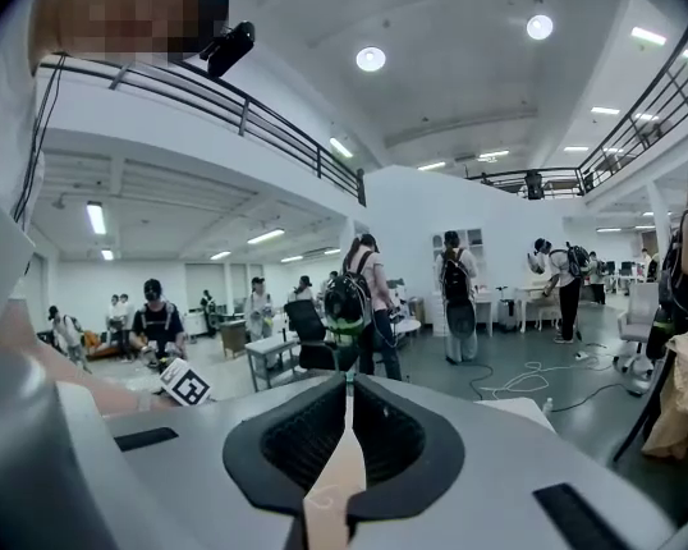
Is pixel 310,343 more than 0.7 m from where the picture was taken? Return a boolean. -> True
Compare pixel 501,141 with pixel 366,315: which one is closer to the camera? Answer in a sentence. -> It looks like pixel 366,315 is nearer.
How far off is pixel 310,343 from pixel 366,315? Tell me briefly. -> 0.6 m
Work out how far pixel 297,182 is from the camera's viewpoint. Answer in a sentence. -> It's roughly 2.5 m from the lens.
